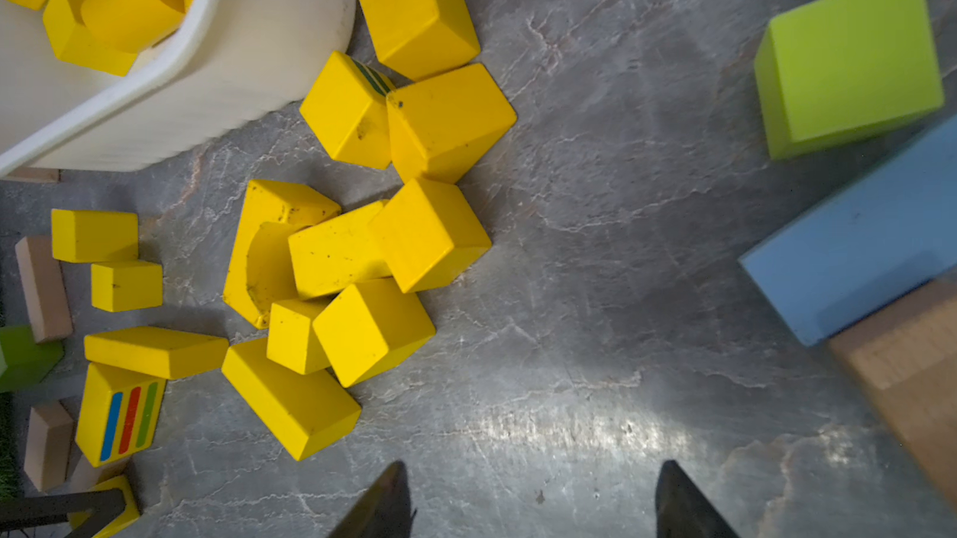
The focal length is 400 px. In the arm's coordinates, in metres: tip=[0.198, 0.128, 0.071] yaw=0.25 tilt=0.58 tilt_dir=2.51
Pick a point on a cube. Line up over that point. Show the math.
Cube: at (429, 232)
Where the gripper would land: (592, 399)
Gap right in the image ~ -0.053 m
Gap up in the image ~ 0.059 m
Image right, in the arm's axes = (cos(yaw), sin(yaw)) = (cos(0.25), sin(0.25)) = (0.969, 0.247)
Image up, in the arm's axes = (-sin(yaw), cos(yaw)) = (-0.247, 0.969)
Move = gap right * image right + gap up * image up = -0.053 * (0.969, 0.247) + 0.059 * (-0.247, 0.969) = (-0.066, 0.044) m
New position = tip + move = (0.198, 0.128) + (-0.066, 0.044) = (0.132, 0.172) m
Length of the move = sqrt((-0.066)**2 + 0.044**2) = 0.079 m
Lined up before moving (within 0.02 m)? 0.079 >= 0.02, so no
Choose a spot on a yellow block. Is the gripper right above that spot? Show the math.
Yellow block: at (425, 40)
Where the gripper would land: (592, 399)
Gap right in the image ~ -0.056 m
Gap up in the image ~ 0.124 m
Image right, in the arm's axes = (cos(yaw), sin(yaw)) = (cos(0.25), sin(0.25)) = (0.969, 0.247)
Image up, in the arm's axes = (-sin(yaw), cos(yaw)) = (-0.247, 0.969)
Move = gap right * image right + gap up * image up = -0.056 * (0.969, 0.247) + 0.124 * (-0.247, 0.969) = (-0.085, 0.106) m
New position = tip + move = (0.198, 0.128) + (-0.085, 0.106) = (0.113, 0.234) m
Length of the move = sqrt((-0.085)**2 + 0.106**2) = 0.136 m
Lined up (within 0.02 m)? 0.136 >= 0.02, so no
